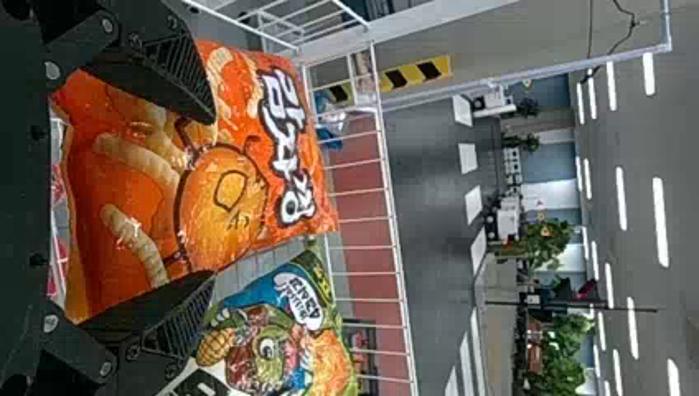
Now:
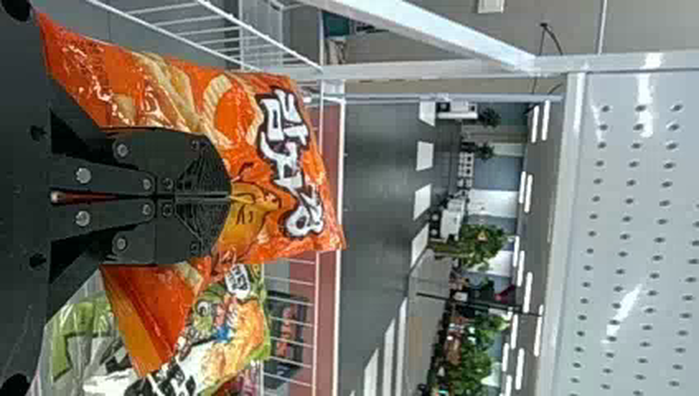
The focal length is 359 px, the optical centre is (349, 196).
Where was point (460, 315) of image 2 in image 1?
[536, 320]
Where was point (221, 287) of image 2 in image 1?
[287, 317]
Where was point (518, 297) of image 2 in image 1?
[601, 292]
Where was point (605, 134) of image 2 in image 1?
out of view
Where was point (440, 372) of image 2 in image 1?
[526, 384]
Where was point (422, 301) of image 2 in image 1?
[492, 309]
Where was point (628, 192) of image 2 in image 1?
out of view
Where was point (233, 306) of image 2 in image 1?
[305, 340]
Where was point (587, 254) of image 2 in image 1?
out of view
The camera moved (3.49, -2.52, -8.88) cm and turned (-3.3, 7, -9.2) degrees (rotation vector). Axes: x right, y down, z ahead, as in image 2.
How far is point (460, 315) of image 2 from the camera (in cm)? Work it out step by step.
Match in image 1: (536, 320)
Lens distortion: small
Without the rotation = (536, 320) rotated by (3.3, -7, 9.2) degrees = (462, 315)
Disparity in x = 462 - 460 = 2 px, too small to triangulate
Depth ≈ 697.2 cm
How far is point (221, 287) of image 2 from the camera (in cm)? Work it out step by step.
Match in image 1: (287, 317)
Lens distortion: small
Without the rotation = (287, 317) rotated by (3.3, -7, 9.2) degrees = (225, 283)
Disparity in x = 225 - 221 = 4 px, too small to triangulate
Depth ≈ 34.0 cm
